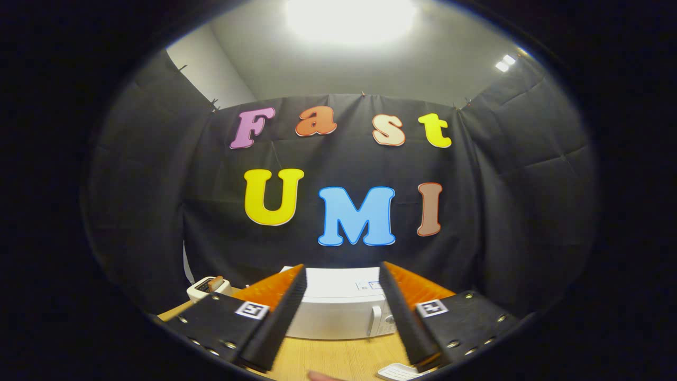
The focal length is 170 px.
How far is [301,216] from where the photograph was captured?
746mm

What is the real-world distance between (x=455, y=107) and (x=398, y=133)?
2.134 ft

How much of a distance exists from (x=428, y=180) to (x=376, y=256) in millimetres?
496

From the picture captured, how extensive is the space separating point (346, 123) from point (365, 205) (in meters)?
0.508

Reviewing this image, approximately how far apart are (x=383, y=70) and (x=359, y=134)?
1.551m

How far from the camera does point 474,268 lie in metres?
0.700

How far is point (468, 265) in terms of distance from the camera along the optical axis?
2.331ft

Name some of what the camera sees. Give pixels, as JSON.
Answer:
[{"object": "wooden table", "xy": [338, 357]}]

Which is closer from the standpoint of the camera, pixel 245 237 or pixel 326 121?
pixel 245 237

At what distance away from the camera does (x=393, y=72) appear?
4.830 feet

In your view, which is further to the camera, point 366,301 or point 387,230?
point 387,230

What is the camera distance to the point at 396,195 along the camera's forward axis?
2.536 ft

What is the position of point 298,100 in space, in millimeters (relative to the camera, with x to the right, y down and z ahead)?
(-268, -680, 879)

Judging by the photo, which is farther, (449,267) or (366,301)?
(449,267)

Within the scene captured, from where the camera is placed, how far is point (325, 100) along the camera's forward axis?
0.884 meters

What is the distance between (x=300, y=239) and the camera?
28.79 inches

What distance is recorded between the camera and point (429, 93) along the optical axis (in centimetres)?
170.6

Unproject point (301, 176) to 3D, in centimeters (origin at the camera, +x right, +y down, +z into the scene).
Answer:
(-18.7, -11.0, 77.7)
